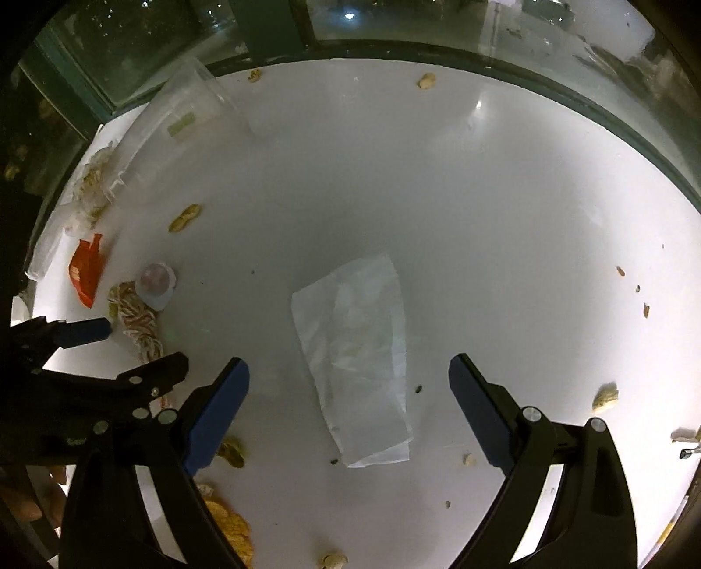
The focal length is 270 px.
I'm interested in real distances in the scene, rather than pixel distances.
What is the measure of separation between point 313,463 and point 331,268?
0.113 m

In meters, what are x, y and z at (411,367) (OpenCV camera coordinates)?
(0.034, 0.041, 0.134)

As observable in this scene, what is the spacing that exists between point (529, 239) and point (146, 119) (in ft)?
0.940

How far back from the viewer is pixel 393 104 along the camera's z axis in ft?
0.631

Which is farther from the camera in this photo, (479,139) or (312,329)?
(479,139)

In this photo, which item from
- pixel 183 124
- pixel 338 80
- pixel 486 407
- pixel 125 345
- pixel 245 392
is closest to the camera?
pixel 486 407

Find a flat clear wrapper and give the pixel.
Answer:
(355, 350)

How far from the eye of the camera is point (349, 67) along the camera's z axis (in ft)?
0.728

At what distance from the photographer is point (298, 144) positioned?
7.52 inches

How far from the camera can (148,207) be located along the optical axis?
20.4 cm

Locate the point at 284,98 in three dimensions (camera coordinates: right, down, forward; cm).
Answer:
(-6.4, -19.5, 21.7)

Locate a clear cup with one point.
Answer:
(184, 114)

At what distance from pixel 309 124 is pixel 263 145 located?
0.144ft

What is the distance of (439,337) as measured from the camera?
136 mm

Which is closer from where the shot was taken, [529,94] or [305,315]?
[305,315]

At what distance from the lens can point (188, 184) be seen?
7.89 inches

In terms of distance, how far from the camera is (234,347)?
0.494ft

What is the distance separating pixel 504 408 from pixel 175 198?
0.900 ft

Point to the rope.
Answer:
(136, 315)

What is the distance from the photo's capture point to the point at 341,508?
11.4 centimetres
